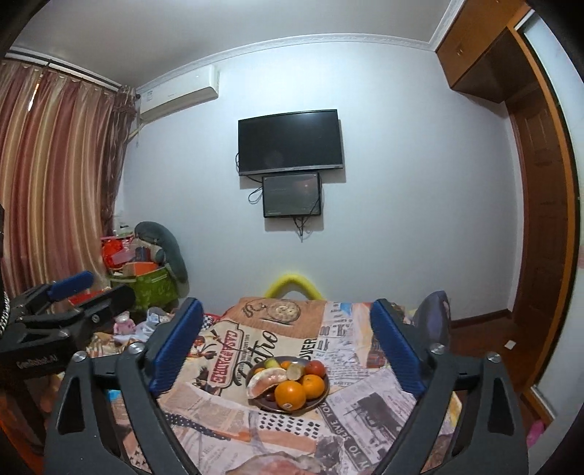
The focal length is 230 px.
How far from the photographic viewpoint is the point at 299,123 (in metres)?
1.400

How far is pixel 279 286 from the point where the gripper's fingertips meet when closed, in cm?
149.4

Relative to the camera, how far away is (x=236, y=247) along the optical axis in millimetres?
1661

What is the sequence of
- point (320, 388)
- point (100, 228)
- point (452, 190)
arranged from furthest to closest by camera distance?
point (100, 228) → point (452, 190) → point (320, 388)

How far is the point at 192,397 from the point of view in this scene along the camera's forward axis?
0.391 meters

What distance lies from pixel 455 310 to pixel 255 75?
99.72 inches

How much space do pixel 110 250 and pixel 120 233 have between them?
12.84 inches

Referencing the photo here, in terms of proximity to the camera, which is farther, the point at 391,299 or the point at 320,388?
the point at 391,299

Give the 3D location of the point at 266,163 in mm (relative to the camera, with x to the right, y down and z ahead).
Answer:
(-126, -532, 1474)

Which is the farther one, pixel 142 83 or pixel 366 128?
pixel 142 83

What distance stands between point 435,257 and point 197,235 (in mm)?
1845

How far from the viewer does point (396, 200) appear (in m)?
1.412

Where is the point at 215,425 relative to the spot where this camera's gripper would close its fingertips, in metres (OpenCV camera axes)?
(-0.139, 0.325, 0.192)

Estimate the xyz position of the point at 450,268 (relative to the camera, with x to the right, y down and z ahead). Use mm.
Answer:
(1265, 200, 1385)

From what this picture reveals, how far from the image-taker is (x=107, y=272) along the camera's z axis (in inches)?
54.52

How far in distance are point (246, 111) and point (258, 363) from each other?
1672 millimetres

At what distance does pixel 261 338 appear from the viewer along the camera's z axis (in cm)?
68.8

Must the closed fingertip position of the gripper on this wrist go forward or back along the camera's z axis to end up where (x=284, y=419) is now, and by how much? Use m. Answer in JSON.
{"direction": "forward", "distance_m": 0.221}

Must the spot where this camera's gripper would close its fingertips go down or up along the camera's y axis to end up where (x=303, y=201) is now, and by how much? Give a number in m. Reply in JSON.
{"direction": "up", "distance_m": 0.301}

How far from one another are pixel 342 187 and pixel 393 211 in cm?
39.7

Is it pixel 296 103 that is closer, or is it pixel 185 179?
pixel 296 103

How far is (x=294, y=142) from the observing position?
142.3cm

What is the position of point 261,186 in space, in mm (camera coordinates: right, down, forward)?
(-169, -399, 1576)

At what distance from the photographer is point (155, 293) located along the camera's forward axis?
4.897 ft

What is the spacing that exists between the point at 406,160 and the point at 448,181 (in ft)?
1.221

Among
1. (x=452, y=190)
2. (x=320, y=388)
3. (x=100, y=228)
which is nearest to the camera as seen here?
(x=320, y=388)

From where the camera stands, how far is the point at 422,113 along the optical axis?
4.190 ft
